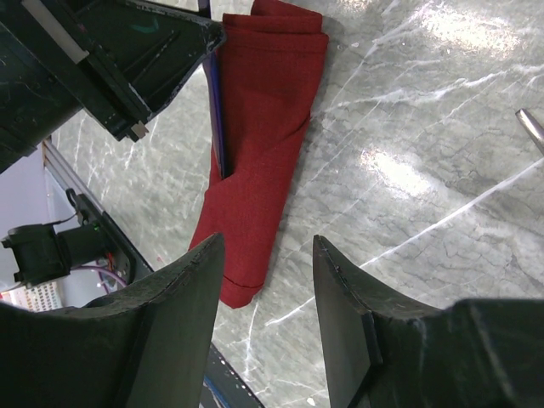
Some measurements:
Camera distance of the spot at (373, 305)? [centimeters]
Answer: 7.3
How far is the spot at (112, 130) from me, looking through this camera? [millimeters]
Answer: 176
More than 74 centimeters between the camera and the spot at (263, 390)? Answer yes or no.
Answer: no
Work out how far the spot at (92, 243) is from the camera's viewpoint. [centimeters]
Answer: 53.3
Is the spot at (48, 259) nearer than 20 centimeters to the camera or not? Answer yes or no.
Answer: no
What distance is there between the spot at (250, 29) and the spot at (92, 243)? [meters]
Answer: 0.460
